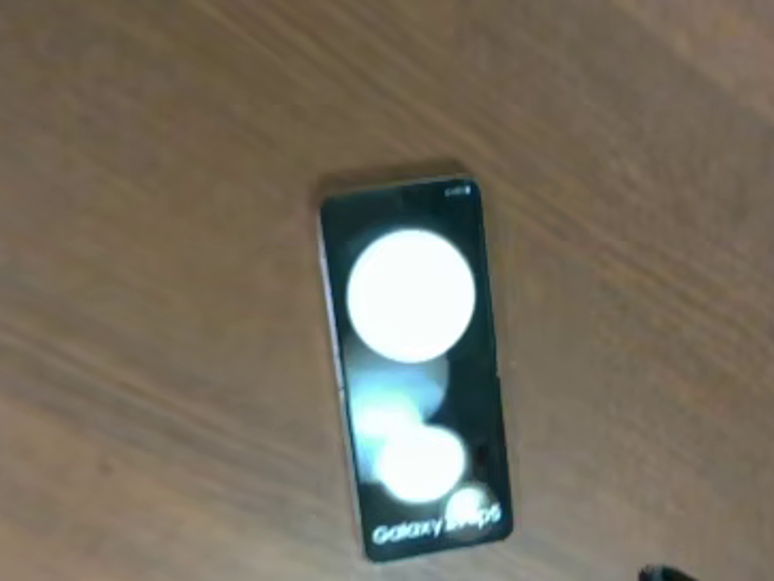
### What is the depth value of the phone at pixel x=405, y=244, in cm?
29.9 cm or so.

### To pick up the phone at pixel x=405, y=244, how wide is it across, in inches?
Something like 2.8 in.

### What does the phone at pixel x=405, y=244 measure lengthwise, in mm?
It's about 164 mm long.

